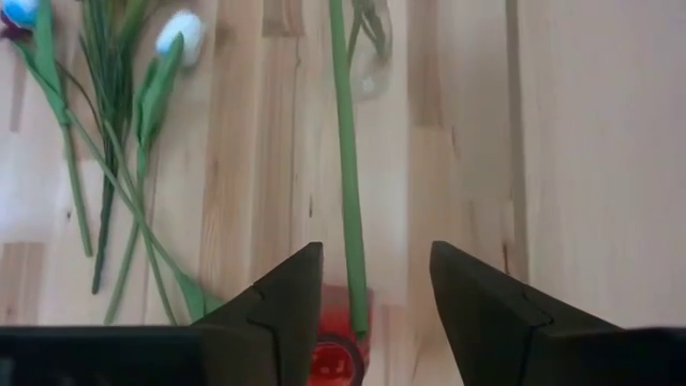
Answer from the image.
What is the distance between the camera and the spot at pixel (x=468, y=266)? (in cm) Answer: approx. 8.5 cm
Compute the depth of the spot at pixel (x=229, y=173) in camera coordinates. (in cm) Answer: approx. 30.1 cm
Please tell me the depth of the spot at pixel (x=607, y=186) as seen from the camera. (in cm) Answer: approx. 14.2 cm
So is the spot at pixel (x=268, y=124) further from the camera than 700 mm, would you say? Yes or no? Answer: no
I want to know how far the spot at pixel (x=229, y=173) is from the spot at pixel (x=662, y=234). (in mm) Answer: approx. 281 mm
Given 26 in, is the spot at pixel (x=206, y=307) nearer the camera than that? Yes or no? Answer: yes
